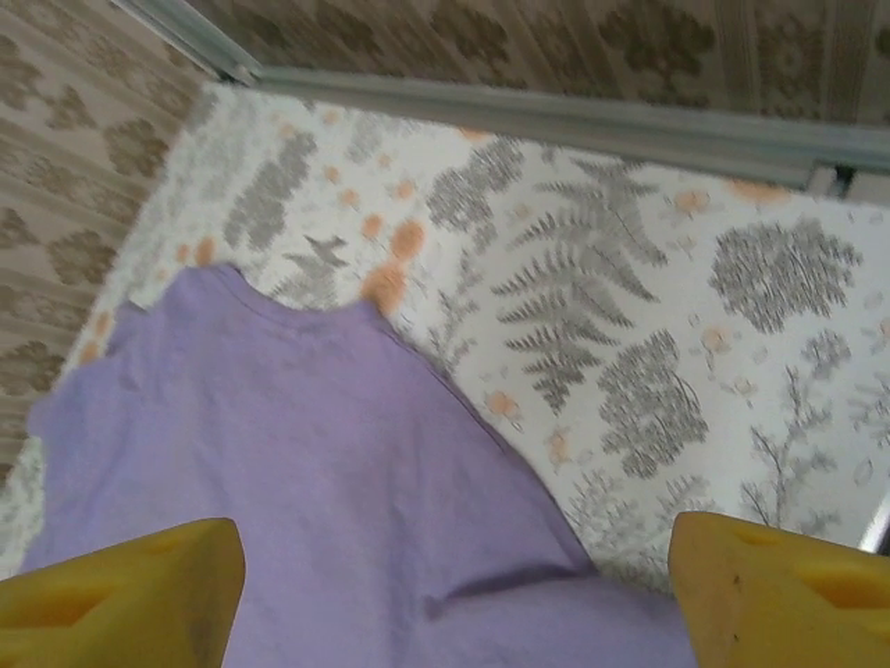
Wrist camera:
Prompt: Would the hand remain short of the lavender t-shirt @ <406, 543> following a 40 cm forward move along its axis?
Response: Nope

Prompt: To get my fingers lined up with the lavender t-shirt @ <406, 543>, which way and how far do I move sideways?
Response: Left by 25 mm

